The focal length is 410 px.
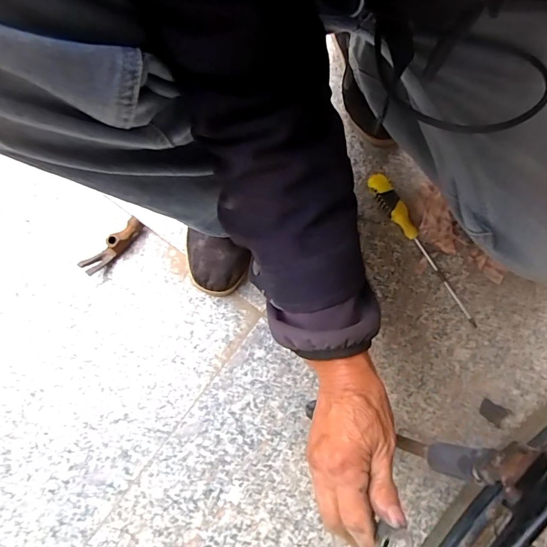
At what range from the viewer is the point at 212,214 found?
1.519 ft

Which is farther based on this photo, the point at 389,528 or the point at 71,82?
the point at 389,528

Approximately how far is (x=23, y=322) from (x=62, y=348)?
73 mm

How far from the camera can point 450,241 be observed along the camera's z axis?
0.537 m

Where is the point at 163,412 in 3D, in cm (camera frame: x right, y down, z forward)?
(-14.2, 17.9, 54.7)

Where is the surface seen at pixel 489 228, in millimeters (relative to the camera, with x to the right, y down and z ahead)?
(227, -47, 412)

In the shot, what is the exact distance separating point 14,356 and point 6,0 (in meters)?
0.516

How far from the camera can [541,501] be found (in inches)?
9.31

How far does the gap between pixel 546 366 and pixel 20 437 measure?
0.690m

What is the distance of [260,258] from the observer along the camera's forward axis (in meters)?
0.325

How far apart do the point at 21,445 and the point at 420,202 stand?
620 millimetres

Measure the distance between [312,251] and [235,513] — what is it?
1.236 ft

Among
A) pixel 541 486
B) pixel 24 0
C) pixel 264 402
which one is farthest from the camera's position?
pixel 264 402

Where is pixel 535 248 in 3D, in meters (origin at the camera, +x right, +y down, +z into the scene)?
(0.256, -0.025, 0.383)

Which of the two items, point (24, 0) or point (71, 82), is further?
point (71, 82)

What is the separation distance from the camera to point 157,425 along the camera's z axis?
54.3cm

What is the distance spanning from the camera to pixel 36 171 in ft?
2.140

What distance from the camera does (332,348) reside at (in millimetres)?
319

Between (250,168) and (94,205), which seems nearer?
(250,168)

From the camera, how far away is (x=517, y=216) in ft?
1.264

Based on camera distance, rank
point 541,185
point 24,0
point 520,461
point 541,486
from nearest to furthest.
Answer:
point 24,0 → point 541,486 → point 520,461 → point 541,185

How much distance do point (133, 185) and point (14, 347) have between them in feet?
1.230

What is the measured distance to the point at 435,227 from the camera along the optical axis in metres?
0.559
